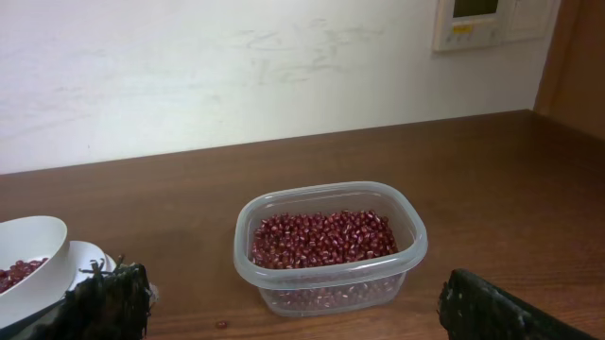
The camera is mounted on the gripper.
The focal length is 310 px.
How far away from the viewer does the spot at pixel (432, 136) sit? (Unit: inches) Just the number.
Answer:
22.9
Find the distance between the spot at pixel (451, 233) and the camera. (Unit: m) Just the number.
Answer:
0.350
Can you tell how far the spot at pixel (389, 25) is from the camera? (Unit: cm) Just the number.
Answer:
54.8
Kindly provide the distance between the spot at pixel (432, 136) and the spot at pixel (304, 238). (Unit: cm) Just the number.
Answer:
39.8
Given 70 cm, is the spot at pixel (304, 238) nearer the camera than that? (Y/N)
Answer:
Y
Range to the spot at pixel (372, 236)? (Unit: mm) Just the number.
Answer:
300
